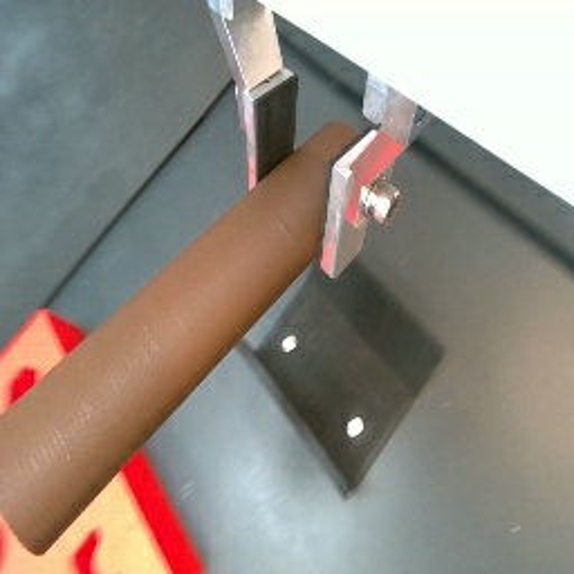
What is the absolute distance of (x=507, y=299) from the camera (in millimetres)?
287

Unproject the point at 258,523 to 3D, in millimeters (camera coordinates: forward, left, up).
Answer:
(283, 17, -142)

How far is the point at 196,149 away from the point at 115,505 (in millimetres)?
287

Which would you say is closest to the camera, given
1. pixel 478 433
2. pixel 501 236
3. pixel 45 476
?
pixel 45 476

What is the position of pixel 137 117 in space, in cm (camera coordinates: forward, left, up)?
(38.7, 15.8, 14.3)

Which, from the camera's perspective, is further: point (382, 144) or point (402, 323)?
point (402, 323)

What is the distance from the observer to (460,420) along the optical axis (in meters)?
0.271

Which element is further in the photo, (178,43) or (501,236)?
(178,43)

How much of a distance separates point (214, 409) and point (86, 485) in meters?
0.216

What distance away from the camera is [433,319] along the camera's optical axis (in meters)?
0.296

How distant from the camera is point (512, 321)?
0.281 meters

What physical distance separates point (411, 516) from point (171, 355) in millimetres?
226

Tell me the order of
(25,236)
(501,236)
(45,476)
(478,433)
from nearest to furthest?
1. (45,476)
2. (478,433)
3. (501,236)
4. (25,236)

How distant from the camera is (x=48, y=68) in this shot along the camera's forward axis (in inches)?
13.78

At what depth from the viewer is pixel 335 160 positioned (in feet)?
0.395

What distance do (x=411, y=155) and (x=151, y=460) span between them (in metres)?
0.328

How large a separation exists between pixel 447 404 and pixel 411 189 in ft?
0.497

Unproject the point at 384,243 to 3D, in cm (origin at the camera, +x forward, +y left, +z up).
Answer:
(32.5, -9.6, 3.2)

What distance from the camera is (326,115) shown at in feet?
1.248

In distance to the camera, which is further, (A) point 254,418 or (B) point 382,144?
(A) point 254,418

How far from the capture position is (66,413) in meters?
0.103

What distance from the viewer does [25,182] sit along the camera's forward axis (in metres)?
0.361

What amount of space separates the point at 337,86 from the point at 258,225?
30.3cm
